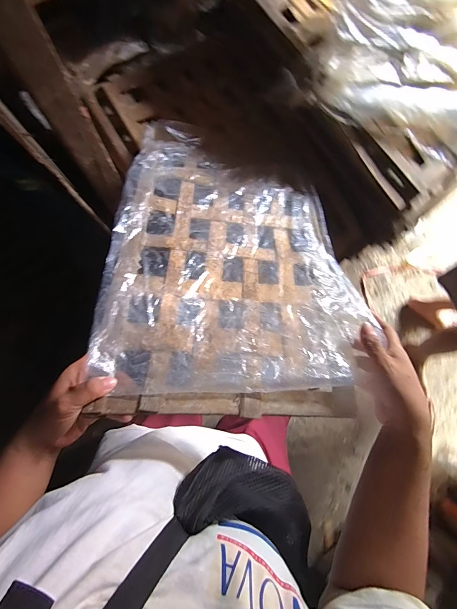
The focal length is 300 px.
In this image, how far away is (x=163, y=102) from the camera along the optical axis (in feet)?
2.12

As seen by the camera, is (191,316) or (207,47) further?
(207,47)

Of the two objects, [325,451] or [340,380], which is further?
[325,451]

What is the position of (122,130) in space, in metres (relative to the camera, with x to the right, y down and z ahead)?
(-0.225, -0.368, 0.644)

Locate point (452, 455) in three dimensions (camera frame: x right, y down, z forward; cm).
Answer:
(94.6, 63.8, 128.0)

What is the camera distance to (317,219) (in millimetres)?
553

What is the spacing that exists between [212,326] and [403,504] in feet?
0.96

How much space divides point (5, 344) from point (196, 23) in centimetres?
81.1

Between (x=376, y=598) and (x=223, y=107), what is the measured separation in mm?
822

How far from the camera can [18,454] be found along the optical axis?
0.33 meters

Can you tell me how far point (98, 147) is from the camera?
486mm

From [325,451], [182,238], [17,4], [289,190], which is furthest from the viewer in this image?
[325,451]

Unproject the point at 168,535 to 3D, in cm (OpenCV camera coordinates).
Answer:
(-5.1, 19.5, 25.6)

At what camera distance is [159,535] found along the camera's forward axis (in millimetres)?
255

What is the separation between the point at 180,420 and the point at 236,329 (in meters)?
0.49

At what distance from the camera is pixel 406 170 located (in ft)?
1.84

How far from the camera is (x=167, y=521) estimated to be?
26.9 centimetres

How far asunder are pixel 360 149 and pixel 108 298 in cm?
51.3

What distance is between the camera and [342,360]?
1.254 feet

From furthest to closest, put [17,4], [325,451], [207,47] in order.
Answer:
[325,451]
[207,47]
[17,4]

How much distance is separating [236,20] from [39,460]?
32.42 inches

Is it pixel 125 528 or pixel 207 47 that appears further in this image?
pixel 207 47

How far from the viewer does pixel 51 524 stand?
239mm
